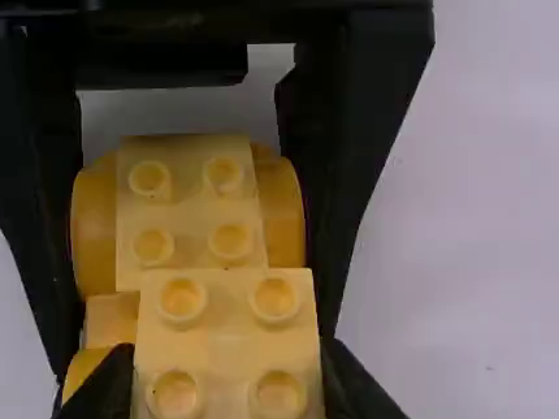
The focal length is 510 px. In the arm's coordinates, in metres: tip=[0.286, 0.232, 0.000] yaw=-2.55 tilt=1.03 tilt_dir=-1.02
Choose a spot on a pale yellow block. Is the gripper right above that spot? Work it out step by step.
Pale yellow block: pixel (112, 314)
Where the gripper would land: (234, 370)
Gap right in the picture ≈ -0.025 m
Gap up in the picture ≈ 0.013 m
Picture right, in the arm's axes = (cos(yaw), sin(yaw)) = (cos(-2.55), sin(-2.55)) = (-0.830, -0.558)
Picture up, in the arm's axes = (-sin(yaw), cos(yaw)) = (0.558, -0.830)
Move = gap right × picture right + gap up × picture up = -0.025 × (-0.830, -0.558) + 0.013 × (0.558, -0.830) = (0.028, 0.003) m
Target = tip + move = (0.286, 0.232) + (0.028, 0.003) = (0.314, 0.235) m
Length of the move = √(0.028² + 0.003²) = 0.028 m
Lined up (within 0.02 m)? 0.028 ≥ 0.02, so no
